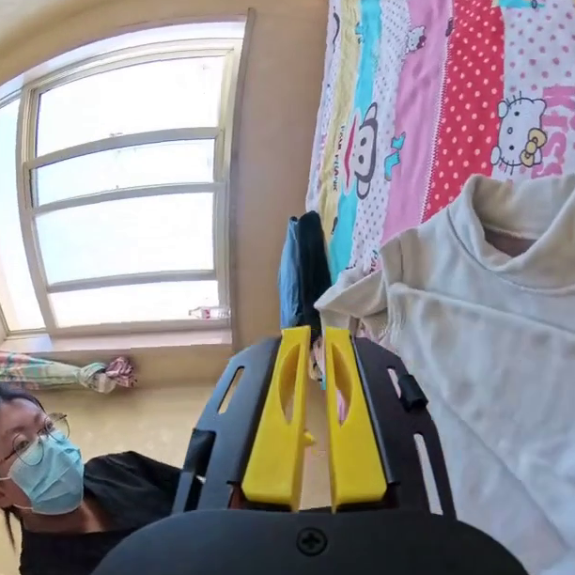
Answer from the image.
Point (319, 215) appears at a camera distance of sixty centimetres.
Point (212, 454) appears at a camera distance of six centimetres.
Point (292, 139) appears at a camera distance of ninety-one centimetres.
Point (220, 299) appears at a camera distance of one hundred twenty-three centimetres.
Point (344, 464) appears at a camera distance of six centimetres.
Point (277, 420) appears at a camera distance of seven centimetres.
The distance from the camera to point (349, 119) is forty-five centimetres.
